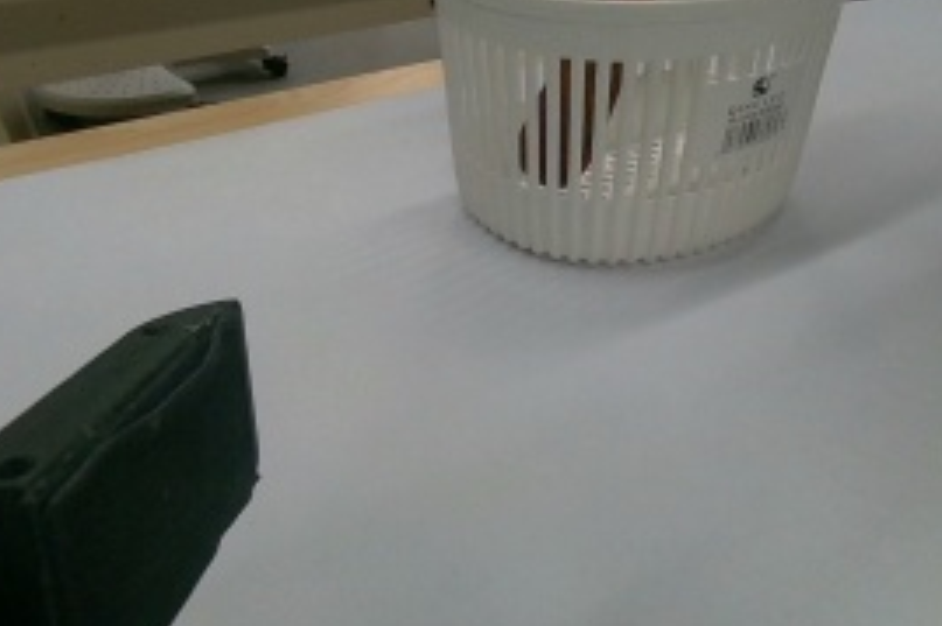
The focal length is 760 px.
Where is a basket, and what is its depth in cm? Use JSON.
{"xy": [632, 103], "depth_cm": 24.7}
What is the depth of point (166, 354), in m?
0.074
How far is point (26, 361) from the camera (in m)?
0.247
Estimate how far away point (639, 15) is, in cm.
22.9
